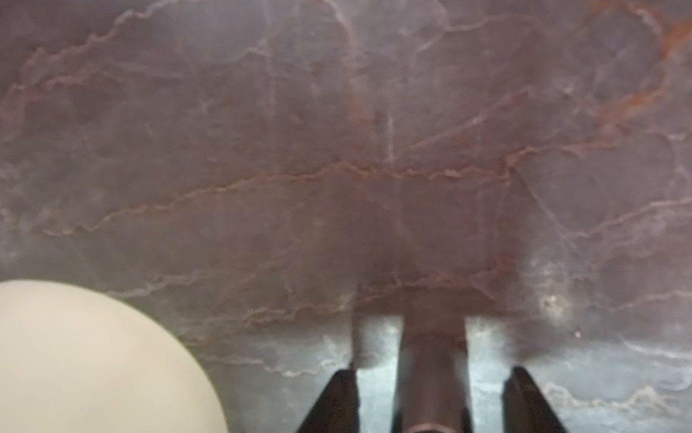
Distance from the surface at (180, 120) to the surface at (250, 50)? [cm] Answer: Somewhere around 2.1 cm.
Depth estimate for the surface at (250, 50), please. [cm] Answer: I'd say 8.4 cm.
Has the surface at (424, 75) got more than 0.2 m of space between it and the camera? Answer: no
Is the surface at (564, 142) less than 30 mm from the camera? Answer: no
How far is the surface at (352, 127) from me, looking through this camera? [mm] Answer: Approximately 86 mm.
